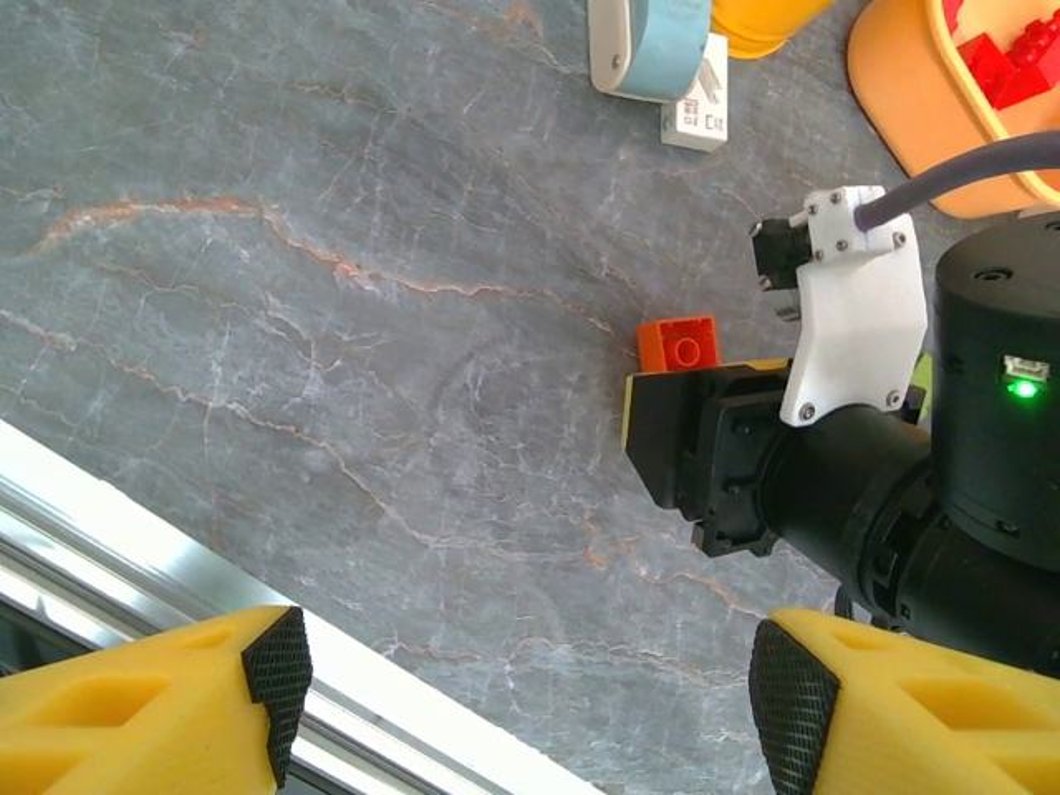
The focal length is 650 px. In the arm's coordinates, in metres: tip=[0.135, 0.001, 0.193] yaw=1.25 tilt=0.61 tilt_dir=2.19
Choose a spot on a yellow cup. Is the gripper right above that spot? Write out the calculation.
Yellow cup: at (756, 25)
Going straight down, the gripper lands at: (361, 499)
Offset right in the image ≈ 0.191 m
Offset up in the image ≈ 0.227 m
Image right, in the arm's axes = (cos(yaw), sin(yaw)) = (cos(1.25), sin(1.25)) = (0.315, 0.949)
Image up, in the arm's axes = (-sin(yaw), cos(yaw)) = (-0.949, 0.315)
Move = offset right * image right + offset up * image up = 0.191 * (0.315, 0.949) + 0.227 * (-0.949, 0.315) = (-0.155, 0.253) m
Goal = tip + move = (0.135, 0.001) + (-0.155, 0.253) = (-0.020, 0.254) m
Length of the move = sqrt((-0.155)^2 + 0.253^2) = 0.297 m
Lined up (within 0.02 m)? 0.297 >= 0.02, so no
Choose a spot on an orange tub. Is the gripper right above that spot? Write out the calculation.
Orange tub: at (918, 91)
Going straight down, the gripper lands at: (361, 499)
Offset right in the image ≈ 0.280 m
Offset up in the image ≈ 0.200 m
Image right, in the arm's axes = (cos(yaw), sin(yaw)) = (cos(1.25), sin(1.25)) = (0.315, 0.949)
Image up, in the arm's axes = (-sin(yaw), cos(yaw)) = (-0.949, 0.315)
Move = offset right * image right + offset up * image up = 0.280 * (0.315, 0.949) + 0.200 * (-0.949, 0.315) = (-0.102, 0.329) m
Goal = tip + move = (0.135, 0.001) + (-0.102, 0.329) = (0.033, 0.330) m
Length of the move = sqrt((-0.102)^2 + 0.329^2) = 0.344 m
Lined up (within 0.02 m)? 0.344 >= 0.02, so no
